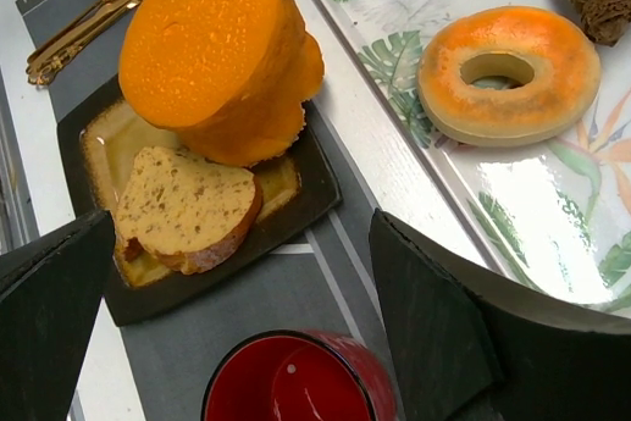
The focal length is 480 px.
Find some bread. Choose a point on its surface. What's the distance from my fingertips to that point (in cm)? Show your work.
Where the fingertips would meet: pixel (241, 222), depth ≈ 14.9 cm
Bread: pixel (186, 208), depth ≈ 33.2 cm
Ahead = object depth − fingertip depth = 33.2 − 14.9 = 18.3 cm
Right of the fingertips ≈ -4.6 cm
Down from the fingertips ≈ 1.0 cm
Straight-line distance = √(ahead² + right² + down²) = √(18.3² + (-4.6)² + 1.0²) = 18.9 cm
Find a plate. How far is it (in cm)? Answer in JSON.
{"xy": [132, 305], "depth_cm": 34.8}
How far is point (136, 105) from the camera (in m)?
0.29
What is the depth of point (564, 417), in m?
0.06
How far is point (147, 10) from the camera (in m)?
0.30
